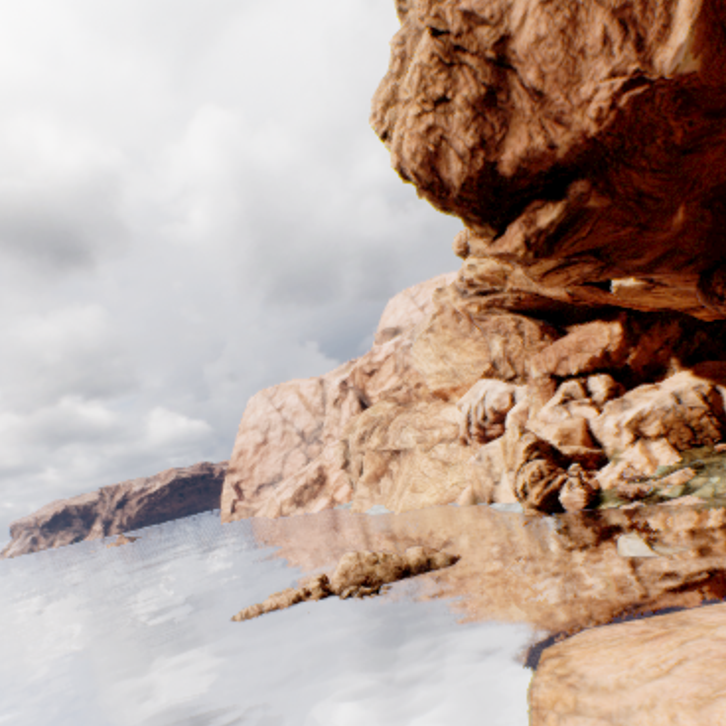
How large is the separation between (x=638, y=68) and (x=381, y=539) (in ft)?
154

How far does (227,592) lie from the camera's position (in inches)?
2109

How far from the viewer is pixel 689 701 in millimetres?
5595

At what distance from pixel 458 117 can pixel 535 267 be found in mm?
9859

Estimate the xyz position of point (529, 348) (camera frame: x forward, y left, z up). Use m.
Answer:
(80.09, -18.93, 0.87)

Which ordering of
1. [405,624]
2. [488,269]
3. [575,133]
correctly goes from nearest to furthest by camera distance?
[575,133], [405,624], [488,269]

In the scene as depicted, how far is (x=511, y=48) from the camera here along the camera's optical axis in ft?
104

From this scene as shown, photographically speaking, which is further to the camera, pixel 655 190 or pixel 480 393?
pixel 480 393

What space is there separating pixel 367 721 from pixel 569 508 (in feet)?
124

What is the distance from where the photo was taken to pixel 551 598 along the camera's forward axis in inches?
1335

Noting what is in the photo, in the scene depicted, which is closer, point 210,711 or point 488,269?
point 210,711

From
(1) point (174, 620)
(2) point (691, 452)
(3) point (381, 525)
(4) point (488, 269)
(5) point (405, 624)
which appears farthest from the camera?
(4) point (488, 269)

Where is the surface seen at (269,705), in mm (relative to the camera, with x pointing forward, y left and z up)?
(26133, 4178, -15509)

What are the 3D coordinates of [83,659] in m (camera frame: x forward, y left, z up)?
(40.25, 20.08, -21.40)

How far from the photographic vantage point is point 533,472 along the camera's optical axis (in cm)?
5826

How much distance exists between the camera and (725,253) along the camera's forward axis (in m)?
37.3

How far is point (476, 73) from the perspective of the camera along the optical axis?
33299 mm

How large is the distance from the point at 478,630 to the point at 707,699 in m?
27.8

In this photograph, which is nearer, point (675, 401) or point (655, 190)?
point (655, 190)

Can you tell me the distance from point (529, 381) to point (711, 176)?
136 feet

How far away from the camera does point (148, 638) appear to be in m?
42.9

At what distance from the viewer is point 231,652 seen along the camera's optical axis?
35.3m

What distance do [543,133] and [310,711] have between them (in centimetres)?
2725
